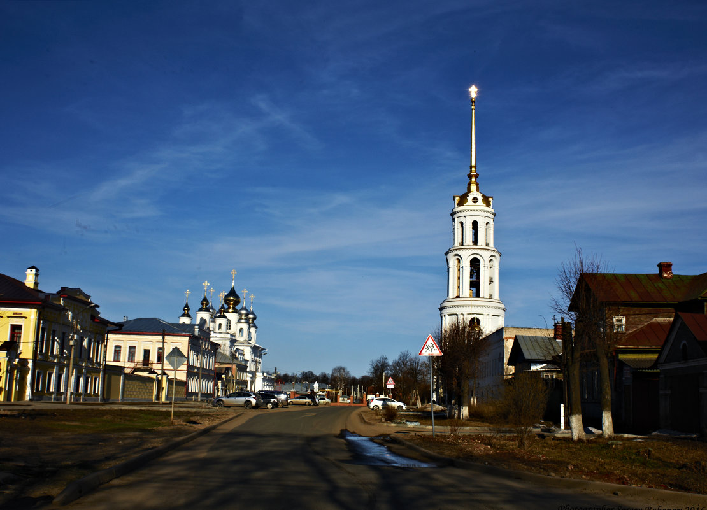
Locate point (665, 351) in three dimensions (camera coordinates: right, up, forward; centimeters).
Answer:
(1311, -406, 2823)

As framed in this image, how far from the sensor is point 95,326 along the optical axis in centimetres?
5825

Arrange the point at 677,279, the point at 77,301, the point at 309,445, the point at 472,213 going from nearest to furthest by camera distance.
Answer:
the point at 309,445
the point at 677,279
the point at 77,301
the point at 472,213

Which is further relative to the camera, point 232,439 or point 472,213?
point 472,213

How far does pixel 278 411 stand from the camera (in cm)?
4912

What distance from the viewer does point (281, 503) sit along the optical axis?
903cm

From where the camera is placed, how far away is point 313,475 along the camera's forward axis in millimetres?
12062

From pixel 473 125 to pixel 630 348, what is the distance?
48074mm

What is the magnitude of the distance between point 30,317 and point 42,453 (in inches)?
1459

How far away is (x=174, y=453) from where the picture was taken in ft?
49.9

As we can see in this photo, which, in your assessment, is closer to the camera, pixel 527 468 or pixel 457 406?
pixel 527 468

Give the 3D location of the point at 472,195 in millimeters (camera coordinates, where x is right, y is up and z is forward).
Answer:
(12745, 6389, 71812)

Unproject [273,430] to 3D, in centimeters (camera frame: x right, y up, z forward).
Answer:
(-304, -666, 2559)

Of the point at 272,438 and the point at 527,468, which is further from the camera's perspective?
the point at 272,438

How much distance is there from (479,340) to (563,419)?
56.0 feet

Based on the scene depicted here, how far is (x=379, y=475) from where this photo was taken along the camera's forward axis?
12477 millimetres

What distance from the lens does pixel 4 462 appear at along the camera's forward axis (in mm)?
11125

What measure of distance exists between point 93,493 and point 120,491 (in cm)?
40

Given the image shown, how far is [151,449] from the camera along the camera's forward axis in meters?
14.5

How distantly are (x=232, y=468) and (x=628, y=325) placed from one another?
2845 centimetres

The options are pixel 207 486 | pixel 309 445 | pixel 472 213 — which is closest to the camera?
pixel 207 486

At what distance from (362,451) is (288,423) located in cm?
1402

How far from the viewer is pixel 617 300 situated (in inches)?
1352
